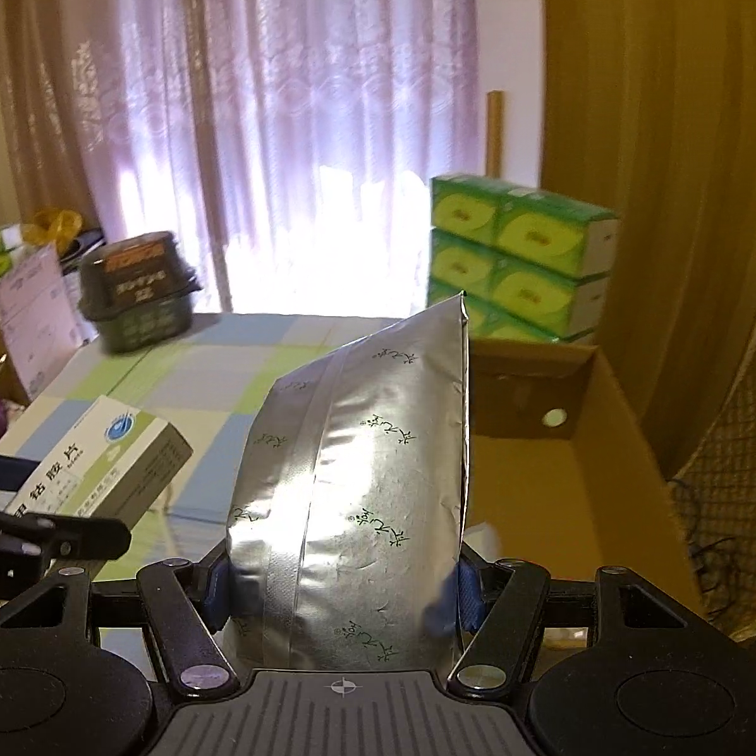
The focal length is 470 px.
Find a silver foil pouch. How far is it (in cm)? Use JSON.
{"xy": [345, 519], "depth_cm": 11.3}
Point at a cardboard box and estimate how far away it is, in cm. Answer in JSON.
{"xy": [573, 496], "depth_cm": 46.0}
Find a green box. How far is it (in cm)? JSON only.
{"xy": [570, 236], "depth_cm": 47.3}
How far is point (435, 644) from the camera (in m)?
0.101
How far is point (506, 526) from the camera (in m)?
0.440
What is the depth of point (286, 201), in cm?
147.1
